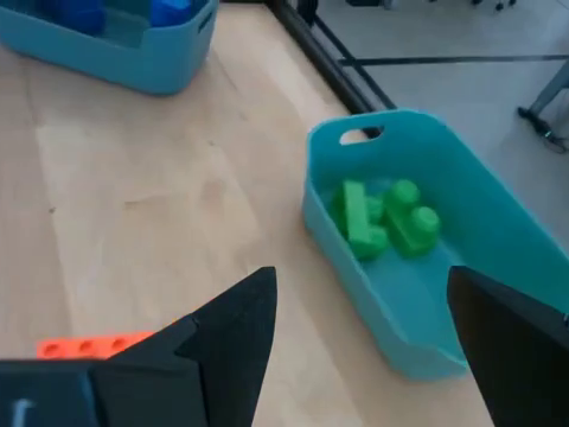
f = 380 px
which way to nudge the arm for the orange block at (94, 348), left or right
left

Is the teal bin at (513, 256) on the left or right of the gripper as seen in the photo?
Right, judging by the image.

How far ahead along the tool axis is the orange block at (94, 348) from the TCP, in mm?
Roughly 71 mm.

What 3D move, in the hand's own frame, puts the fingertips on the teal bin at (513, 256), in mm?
Move the gripper 137 mm to the right, 80 mm down and 174 mm forward.

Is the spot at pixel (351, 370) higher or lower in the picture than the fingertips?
The spot at pixel (351, 370) is lower in the picture.

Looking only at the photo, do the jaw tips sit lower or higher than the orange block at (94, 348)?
In the photo, the jaw tips appear higher than the orange block at (94, 348).

